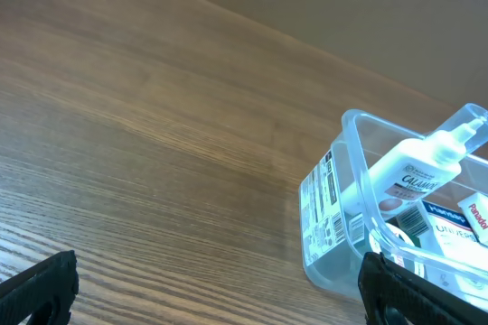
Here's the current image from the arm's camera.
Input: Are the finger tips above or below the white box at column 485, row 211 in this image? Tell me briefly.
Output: The finger tips appear below the white box at column 485, row 211 in the image.
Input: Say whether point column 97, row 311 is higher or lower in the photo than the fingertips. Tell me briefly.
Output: Point column 97, row 311 is lower in the photo.
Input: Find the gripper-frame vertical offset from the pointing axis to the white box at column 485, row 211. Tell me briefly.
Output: The gripper should go 3.6 inches down.
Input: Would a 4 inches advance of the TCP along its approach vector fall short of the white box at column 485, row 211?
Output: Yes
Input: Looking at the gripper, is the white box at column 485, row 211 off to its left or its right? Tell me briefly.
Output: I'm going with right.
